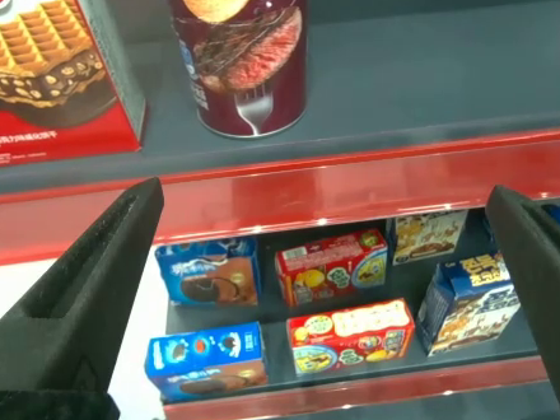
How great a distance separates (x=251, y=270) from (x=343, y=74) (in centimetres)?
31.4

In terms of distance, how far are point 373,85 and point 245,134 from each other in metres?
0.083

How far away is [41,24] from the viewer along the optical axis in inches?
6.39

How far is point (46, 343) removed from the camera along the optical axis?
73 mm

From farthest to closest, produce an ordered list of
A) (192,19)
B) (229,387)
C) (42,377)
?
(229,387) → (192,19) → (42,377)

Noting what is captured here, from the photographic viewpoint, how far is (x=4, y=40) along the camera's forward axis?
16.5cm

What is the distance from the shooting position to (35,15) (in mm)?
160

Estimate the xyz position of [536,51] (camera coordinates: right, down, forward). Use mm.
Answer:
(161, -99, 259)

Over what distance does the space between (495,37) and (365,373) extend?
14.25 inches

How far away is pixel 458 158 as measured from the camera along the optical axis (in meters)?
0.206

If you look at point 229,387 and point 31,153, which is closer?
point 31,153

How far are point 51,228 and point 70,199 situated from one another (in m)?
0.021

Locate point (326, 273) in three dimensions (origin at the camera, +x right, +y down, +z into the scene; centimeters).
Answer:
(5.7, 7.7, 50.6)

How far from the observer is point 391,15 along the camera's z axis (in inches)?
11.49

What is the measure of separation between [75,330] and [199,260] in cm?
42.6

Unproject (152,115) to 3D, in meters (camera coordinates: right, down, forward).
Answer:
(-0.070, -0.052, 0.232)

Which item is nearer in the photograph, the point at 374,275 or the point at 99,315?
the point at 99,315

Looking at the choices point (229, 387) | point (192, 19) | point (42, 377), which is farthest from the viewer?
point (229, 387)

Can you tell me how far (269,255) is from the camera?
1.795 ft

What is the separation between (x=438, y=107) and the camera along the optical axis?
0.224m

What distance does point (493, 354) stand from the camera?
48.4 cm

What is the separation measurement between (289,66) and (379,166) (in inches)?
2.52

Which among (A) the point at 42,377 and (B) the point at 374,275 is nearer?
(A) the point at 42,377
